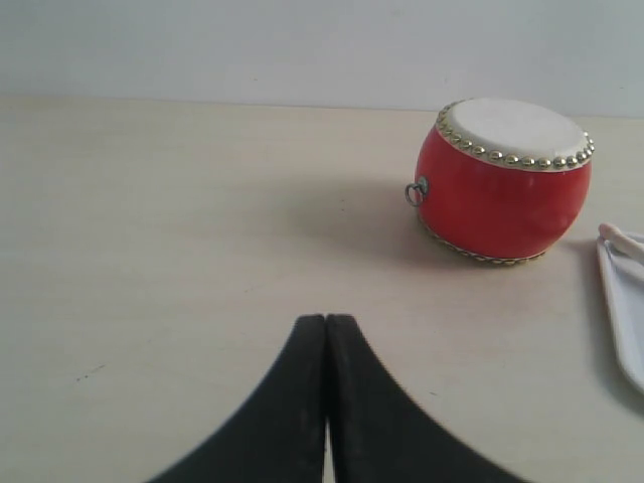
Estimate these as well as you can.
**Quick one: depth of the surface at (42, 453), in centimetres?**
26.6

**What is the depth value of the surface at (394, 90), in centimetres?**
66.2

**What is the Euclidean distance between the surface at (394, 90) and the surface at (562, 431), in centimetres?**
47.3

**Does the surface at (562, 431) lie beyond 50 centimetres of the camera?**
No

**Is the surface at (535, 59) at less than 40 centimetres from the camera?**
No

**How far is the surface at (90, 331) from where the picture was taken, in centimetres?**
33.5

